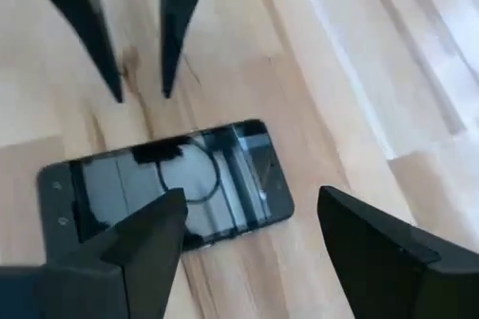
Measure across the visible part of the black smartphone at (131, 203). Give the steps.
True size ~ 14.8 cm
Edges: (43, 224), (281, 170)
Size in the image = sqrt((281 - 43)**2 + (224 - 170)**2) = 244 px
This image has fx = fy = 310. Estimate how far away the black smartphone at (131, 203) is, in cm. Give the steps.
Distance from the camera = focal length * true size / size in the image = 310 * 14.8 / 244 = 18.8 cm
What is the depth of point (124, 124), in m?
0.210
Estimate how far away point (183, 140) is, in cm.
20.5
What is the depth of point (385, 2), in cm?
28.9
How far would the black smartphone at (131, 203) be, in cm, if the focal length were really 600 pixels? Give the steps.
Distance from the camera = focal length * true size / size in the image = 600 * 14.8 / 244 = 36.4 cm
